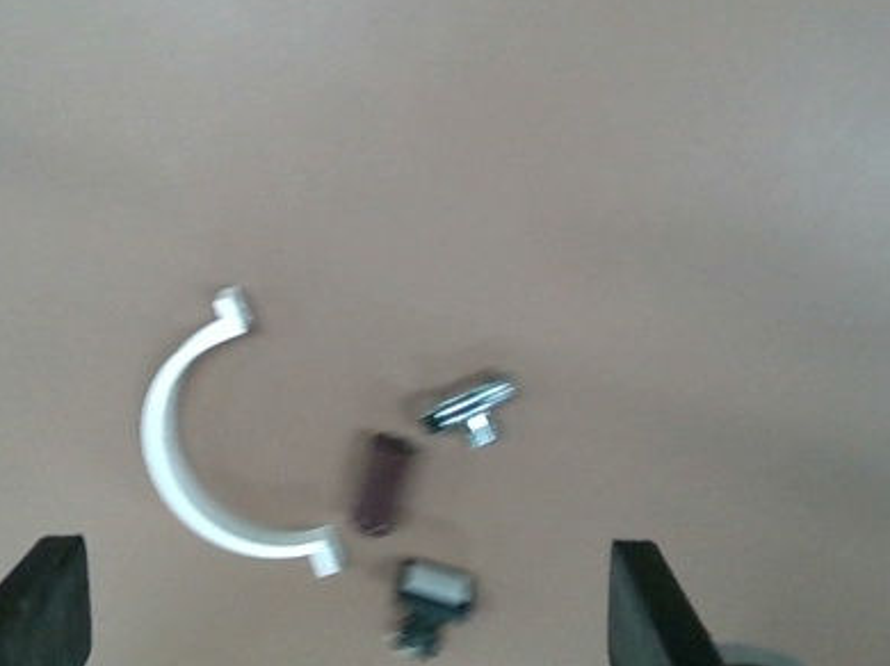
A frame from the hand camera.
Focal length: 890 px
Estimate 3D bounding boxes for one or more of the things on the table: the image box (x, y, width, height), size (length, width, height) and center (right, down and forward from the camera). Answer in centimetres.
- silver metal T-shaped part: [418, 372, 100, 77], [5.0, 4.8, 1.9], [1.4, 4.4, 57.3] cm
- dark brown cylinder: [351, 433, 67, 103], [6.3, 2.8, 2.5], [-4.0, 9.7, 58.7] cm
- black and silver connector: [393, 559, 84, 100], [6.7, 5.0, 3.2], [-0.7, 18.7, 60.7] cm
- white curved handle: [141, 287, 204, 290], [20.0, 10.1, 2.0], [-14.4, 7.7, 58.9] cm

